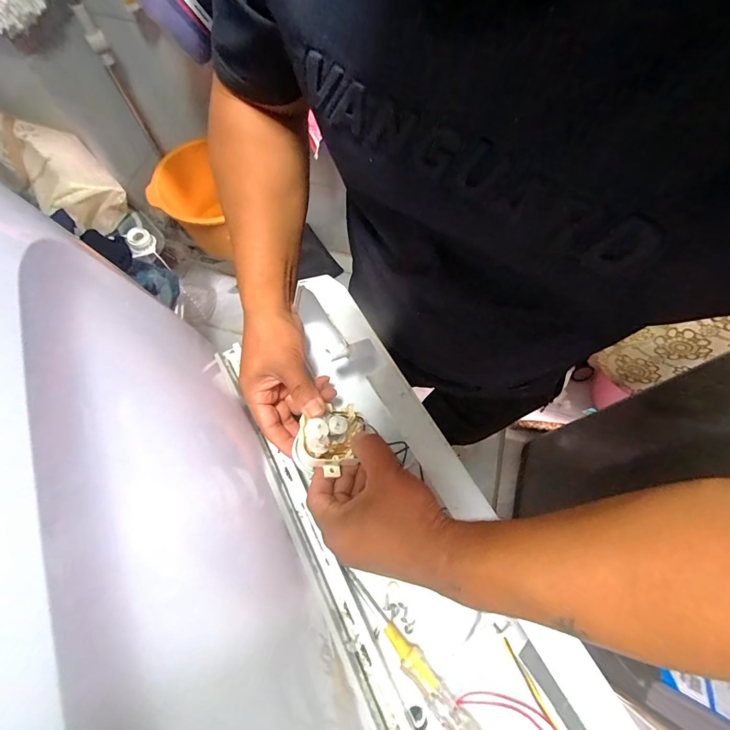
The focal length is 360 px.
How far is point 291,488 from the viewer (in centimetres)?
38.3

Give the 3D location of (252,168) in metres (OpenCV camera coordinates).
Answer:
(-0.105, -0.185, 0.339)

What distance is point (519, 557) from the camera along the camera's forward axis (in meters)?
0.218

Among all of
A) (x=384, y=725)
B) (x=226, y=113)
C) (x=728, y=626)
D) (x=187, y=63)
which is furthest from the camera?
(x=187, y=63)

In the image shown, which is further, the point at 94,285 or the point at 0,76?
the point at 0,76

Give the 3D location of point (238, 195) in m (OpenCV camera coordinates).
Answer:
(-0.121, -0.161, 0.343)

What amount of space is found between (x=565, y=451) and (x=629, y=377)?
236 millimetres

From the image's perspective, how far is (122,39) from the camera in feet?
2.566

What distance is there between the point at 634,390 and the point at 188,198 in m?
1.325

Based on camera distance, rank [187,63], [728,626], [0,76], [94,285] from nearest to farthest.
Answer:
[728,626] < [94,285] < [0,76] < [187,63]

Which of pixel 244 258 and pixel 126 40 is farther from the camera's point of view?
pixel 126 40

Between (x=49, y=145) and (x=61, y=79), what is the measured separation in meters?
0.148

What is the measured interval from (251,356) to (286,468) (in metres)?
0.127

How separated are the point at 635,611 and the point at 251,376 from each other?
0.321 metres

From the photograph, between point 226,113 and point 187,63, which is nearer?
point 226,113

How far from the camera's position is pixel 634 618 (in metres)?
0.177

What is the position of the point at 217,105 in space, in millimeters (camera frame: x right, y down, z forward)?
(-137, -241, 335)

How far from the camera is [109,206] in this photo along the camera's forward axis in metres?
1.028

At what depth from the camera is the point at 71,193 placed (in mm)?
904

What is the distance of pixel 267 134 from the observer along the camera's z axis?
1.094ft

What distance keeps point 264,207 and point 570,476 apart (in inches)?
36.53

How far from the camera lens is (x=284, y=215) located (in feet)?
1.185

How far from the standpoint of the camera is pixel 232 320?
1.367 meters
